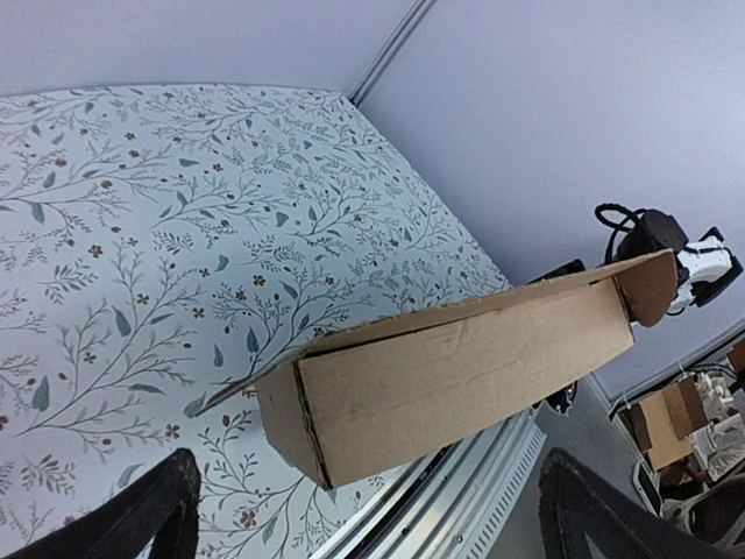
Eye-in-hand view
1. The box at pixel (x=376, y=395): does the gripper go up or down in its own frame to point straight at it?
down
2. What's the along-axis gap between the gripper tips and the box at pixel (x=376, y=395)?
approx. 75mm
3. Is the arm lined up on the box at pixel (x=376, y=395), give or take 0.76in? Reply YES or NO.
NO
